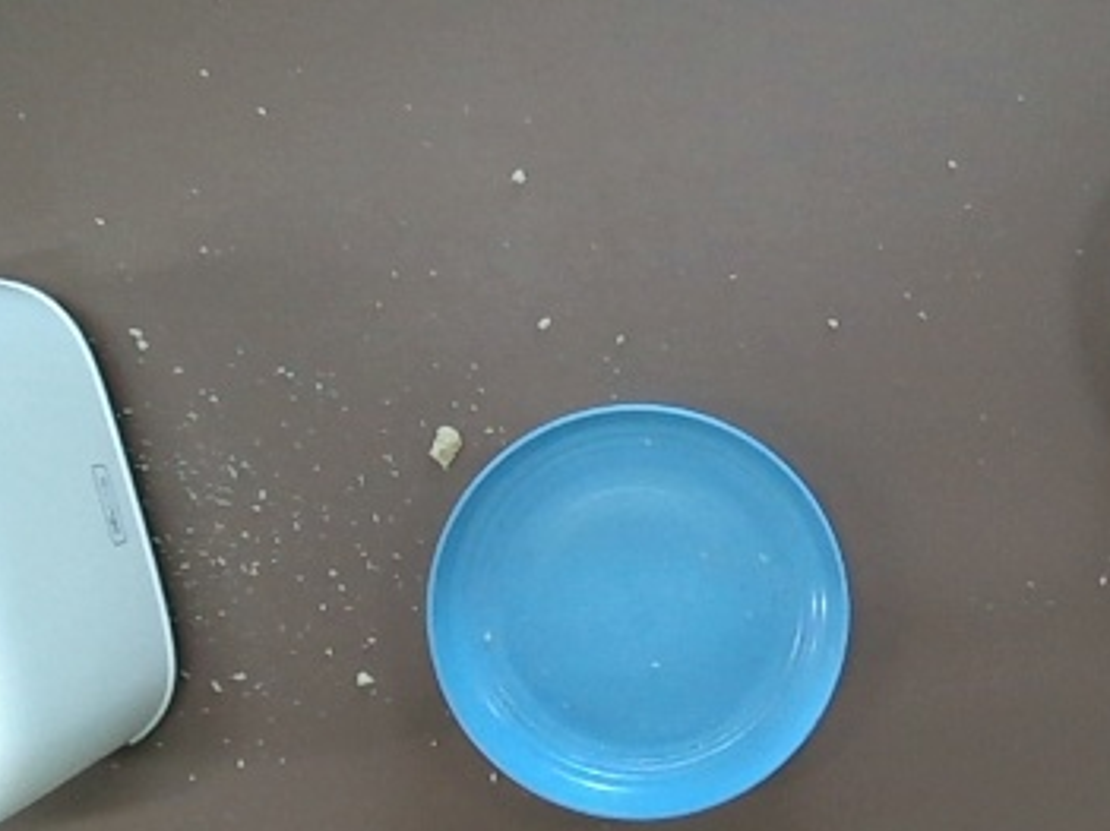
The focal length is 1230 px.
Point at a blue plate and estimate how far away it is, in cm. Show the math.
Position in the image: (634, 589)
Edges: (431, 611), (849, 611)
Apparent span = 849 - 431 = 418 px
Real span ~ 19.6 cm
Depth = focal length * real span / apparent span = 1230 * 19.6 / 418 = 57.7 cm
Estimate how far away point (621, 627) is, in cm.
59.2
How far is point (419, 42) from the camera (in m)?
0.567
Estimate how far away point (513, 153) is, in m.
0.572
